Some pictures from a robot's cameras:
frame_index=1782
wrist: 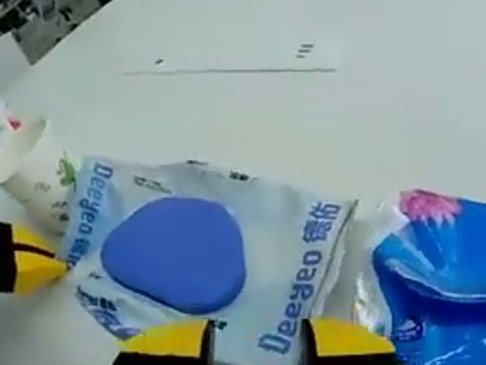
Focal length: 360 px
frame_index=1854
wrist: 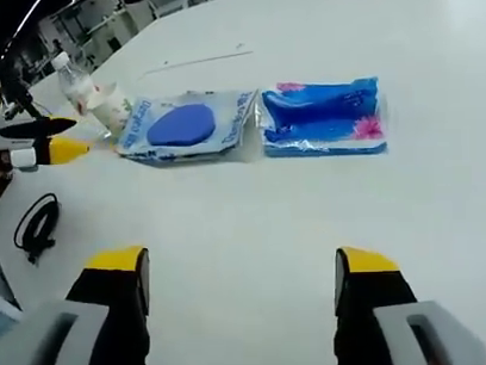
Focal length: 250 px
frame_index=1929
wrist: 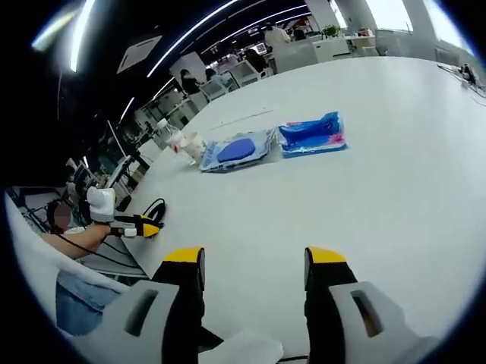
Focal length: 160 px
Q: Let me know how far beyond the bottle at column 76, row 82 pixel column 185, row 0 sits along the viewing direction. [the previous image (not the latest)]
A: 197.2 centimeters
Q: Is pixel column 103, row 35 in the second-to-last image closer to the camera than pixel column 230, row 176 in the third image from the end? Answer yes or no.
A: no
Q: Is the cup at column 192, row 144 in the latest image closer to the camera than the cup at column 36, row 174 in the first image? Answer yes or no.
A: no
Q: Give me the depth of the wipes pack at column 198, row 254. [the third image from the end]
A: 20.7 centimeters
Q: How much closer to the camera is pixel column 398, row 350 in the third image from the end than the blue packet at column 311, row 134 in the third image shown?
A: 15.3 centimeters
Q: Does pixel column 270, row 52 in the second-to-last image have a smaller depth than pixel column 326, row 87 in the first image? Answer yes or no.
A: no
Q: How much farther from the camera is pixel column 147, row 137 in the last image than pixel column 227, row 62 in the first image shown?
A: 425.1 centimeters
